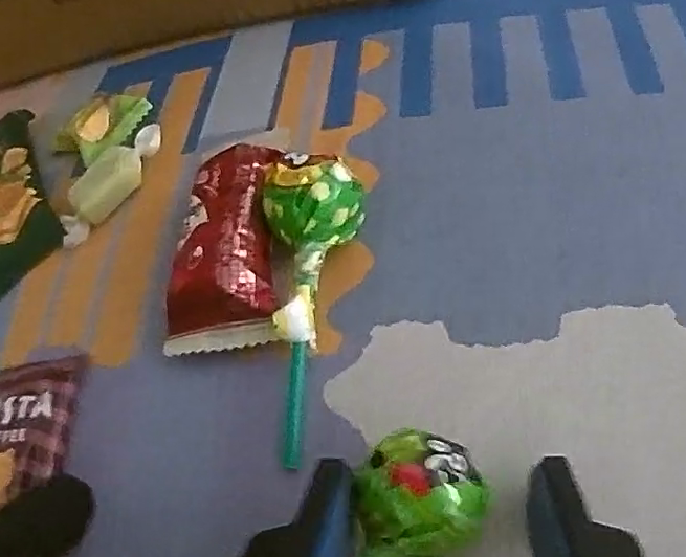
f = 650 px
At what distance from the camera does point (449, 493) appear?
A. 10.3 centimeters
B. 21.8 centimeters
A
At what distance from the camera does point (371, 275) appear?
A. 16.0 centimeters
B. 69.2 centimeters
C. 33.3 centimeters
A
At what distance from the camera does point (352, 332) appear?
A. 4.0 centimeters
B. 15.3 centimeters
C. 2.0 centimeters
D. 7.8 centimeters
B
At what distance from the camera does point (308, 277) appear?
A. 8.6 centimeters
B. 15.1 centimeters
B
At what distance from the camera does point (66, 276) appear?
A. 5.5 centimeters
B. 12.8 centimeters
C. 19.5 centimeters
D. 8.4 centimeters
C
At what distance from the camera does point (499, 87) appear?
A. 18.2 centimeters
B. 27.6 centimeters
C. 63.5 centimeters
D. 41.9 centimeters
A
